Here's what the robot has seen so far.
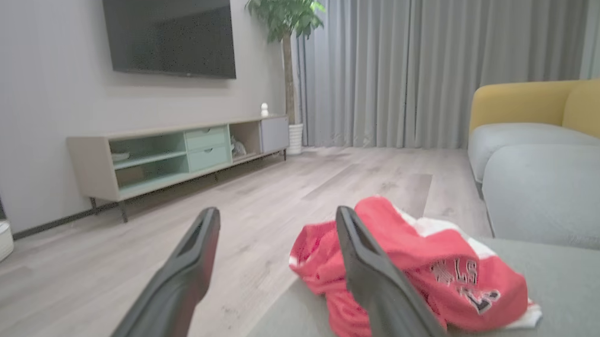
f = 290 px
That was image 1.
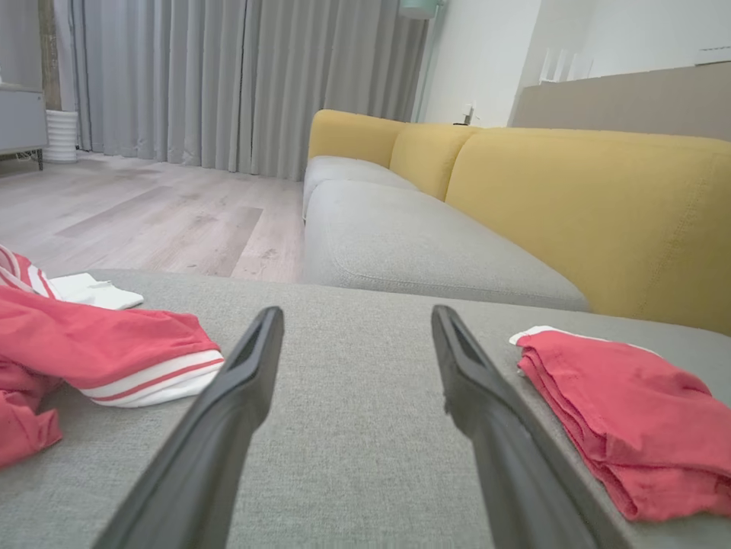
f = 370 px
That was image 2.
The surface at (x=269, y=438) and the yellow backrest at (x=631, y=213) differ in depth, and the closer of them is the surface at (x=269, y=438).
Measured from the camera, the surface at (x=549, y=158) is 1.05 m away.
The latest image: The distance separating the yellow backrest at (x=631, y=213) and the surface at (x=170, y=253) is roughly 1.50 m.
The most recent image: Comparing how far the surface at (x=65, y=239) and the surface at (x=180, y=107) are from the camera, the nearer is the surface at (x=65, y=239).
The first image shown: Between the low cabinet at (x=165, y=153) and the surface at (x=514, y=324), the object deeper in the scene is the low cabinet at (x=165, y=153).
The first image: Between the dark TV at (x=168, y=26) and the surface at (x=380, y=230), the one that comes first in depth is the surface at (x=380, y=230).
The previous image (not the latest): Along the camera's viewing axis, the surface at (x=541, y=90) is 2.41 m out.
